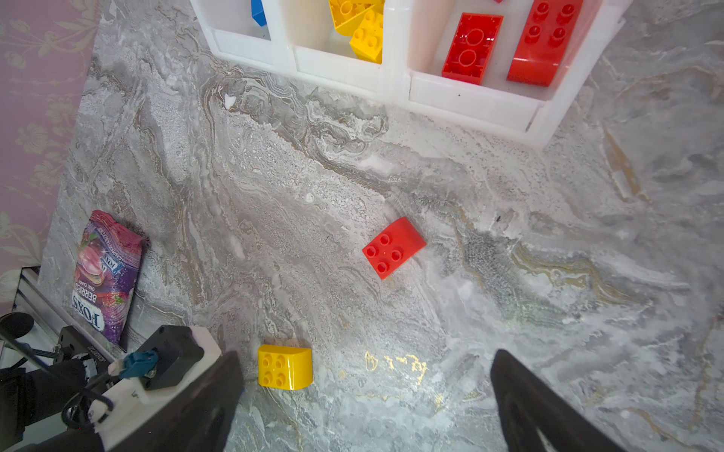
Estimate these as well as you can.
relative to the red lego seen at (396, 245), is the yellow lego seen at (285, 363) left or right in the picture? left
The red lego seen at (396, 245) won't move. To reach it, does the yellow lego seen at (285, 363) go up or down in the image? up
